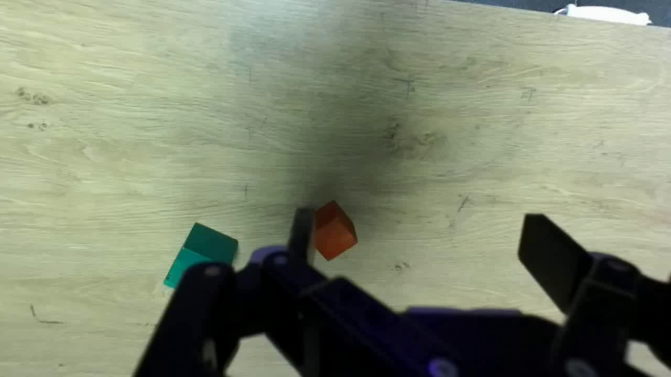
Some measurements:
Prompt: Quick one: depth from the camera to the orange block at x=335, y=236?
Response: 39.6 centimeters.

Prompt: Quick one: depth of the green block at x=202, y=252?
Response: 39.0 centimeters.

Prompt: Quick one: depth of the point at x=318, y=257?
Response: 44.5 centimeters.

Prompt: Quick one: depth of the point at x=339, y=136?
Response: 38.8 centimeters.

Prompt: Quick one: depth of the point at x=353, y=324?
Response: 8.3 centimeters.

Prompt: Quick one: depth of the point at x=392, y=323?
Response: 8.4 centimeters.

